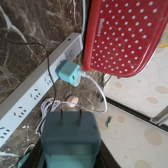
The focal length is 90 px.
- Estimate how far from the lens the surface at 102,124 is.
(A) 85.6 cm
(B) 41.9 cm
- A
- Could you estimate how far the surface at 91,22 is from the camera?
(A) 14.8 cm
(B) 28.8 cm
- B
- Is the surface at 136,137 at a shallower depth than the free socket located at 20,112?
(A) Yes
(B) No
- B
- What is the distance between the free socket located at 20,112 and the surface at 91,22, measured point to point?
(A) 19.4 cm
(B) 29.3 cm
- B
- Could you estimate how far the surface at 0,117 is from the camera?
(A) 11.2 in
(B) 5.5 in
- B
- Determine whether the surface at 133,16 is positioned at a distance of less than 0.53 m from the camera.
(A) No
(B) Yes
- B
